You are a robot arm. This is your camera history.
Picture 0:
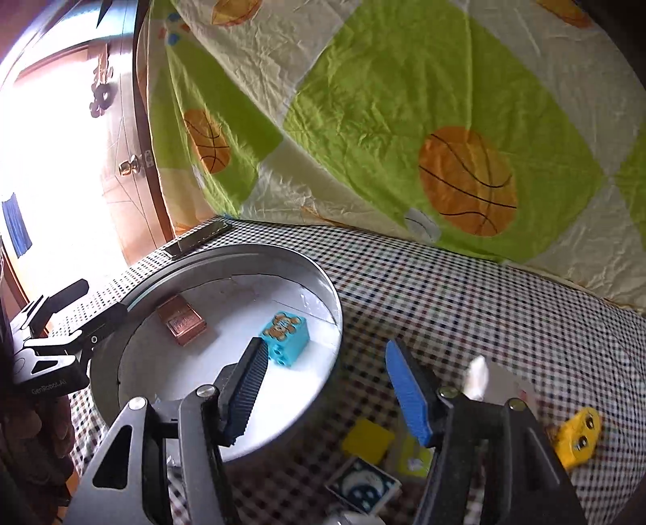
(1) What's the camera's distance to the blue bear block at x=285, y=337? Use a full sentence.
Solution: The blue bear block at x=285, y=337 sits 8.3 inches from the camera.
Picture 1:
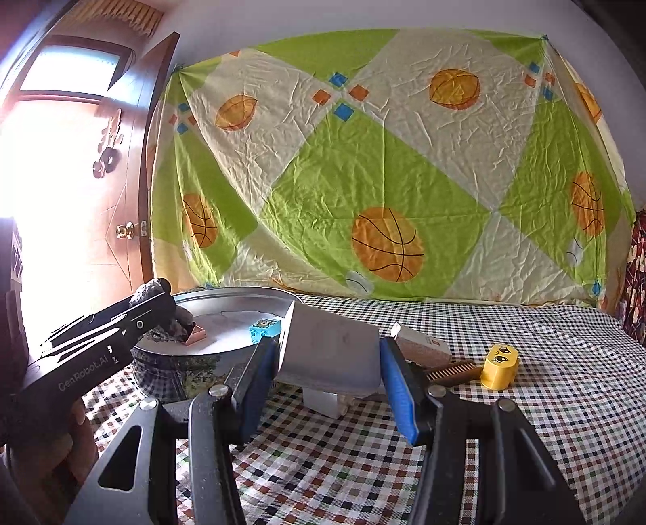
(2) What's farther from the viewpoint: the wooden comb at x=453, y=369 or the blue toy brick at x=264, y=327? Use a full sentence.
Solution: Comparing the blue toy brick at x=264, y=327 and the wooden comb at x=453, y=369, the more distant object is the blue toy brick.
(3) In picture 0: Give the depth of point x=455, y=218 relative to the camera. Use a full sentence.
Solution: Point x=455, y=218 sits 12.8 inches from the camera.
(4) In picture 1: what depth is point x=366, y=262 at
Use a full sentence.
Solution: Measured from the camera, point x=366, y=262 is 20.7 inches away.
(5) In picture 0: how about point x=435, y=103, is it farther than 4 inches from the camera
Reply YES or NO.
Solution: YES
